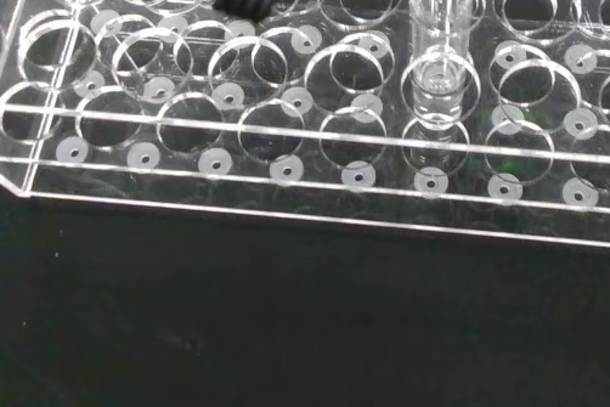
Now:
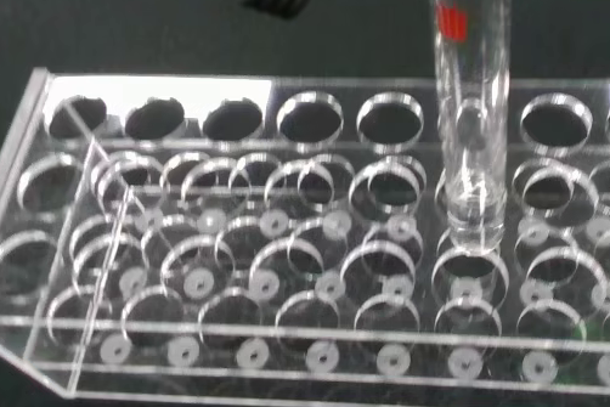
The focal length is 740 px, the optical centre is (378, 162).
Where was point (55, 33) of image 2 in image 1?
out of view
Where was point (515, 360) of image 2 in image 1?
[481, 179]
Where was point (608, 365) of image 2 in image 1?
[573, 189]
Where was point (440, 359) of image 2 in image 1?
[406, 173]
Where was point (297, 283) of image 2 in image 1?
[261, 92]
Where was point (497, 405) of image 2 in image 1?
[458, 221]
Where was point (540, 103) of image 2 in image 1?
out of view
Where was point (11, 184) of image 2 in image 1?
out of view
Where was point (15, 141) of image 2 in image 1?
out of view
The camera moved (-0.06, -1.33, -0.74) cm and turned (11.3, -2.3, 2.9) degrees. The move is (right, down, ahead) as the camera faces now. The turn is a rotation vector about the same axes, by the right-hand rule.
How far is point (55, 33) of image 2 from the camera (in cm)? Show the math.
Same point in image 1: out of view, so can't triangulate
Depth by eye ≈ 34.6 cm
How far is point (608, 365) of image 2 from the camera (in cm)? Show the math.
Same point in image 1: (573, 189)
Lens distortion: small
Corrected for the turn = (573, 189) rotated by (-11.3, 2.3, -2.9) degrees = (616, 328)
Disparity in y = 328 - 365 = -37 px
Pixels from centre = 328 - 162 = 166 px
Depth = (focal length * move down - pixels from centre * move ahead) / disparity = (740 * (-1.33) - 166 * (-0.74)) / (-37) = (-984.2 - (-122.84)) / (-37) = -861.36 / (-37) = 23.3 cm
